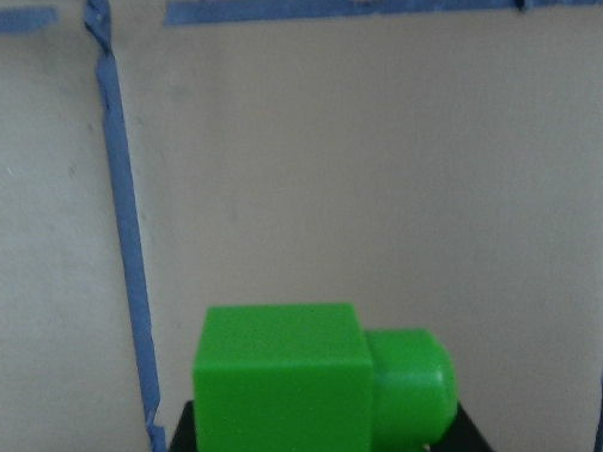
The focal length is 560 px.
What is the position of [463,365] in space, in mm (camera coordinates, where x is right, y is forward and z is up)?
(83, 288, -71)

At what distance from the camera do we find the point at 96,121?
0.808 ft

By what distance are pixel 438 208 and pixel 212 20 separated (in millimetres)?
131

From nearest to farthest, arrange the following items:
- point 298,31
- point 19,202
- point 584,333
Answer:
point 298,31, point 19,202, point 584,333

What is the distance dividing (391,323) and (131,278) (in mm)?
131

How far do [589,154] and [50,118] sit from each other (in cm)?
24.2

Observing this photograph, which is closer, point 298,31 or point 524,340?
point 298,31

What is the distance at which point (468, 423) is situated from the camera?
0.450 ft

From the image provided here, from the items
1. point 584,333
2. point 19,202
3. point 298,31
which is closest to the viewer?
point 298,31

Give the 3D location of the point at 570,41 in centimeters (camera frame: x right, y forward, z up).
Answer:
(11.3, 23.9, 7.8)

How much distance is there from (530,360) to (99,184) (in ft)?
0.754

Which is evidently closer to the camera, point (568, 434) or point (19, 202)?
point (19, 202)

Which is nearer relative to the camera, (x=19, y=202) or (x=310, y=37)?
(x=310, y=37)

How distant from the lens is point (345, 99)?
0.245 meters

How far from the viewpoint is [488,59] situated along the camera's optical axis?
0.790ft

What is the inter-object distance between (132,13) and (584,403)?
0.293 metres

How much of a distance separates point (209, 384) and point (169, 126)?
160 millimetres

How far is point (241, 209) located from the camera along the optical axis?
0.260 metres

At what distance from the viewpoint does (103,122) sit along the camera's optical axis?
0.808ft

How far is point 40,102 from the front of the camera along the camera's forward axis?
243 mm

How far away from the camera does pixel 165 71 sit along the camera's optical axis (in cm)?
24.0

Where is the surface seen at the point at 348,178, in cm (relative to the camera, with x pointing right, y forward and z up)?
(2.2, 25.6, 2.2)

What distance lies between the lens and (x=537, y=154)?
254 mm
